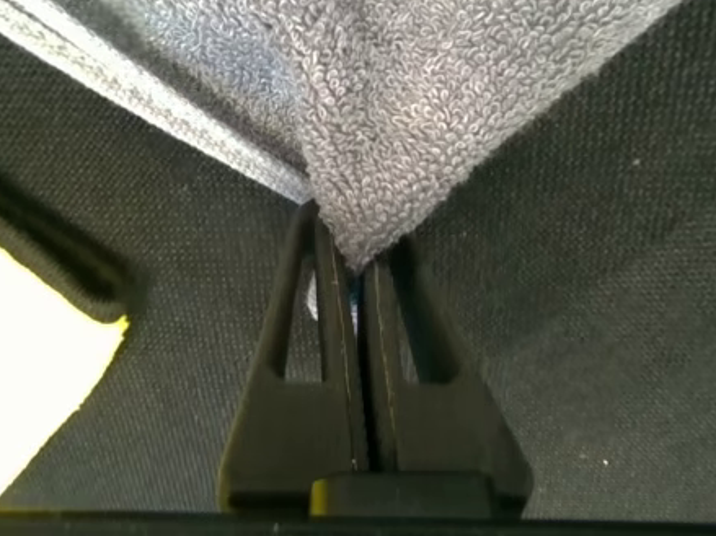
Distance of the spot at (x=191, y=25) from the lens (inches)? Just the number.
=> 4.0
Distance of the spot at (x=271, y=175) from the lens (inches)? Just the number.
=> 4.5
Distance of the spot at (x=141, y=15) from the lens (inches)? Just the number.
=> 4.0
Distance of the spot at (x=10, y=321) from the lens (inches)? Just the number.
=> 5.0
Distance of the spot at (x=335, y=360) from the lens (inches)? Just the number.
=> 3.6
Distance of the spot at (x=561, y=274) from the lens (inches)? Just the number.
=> 4.9
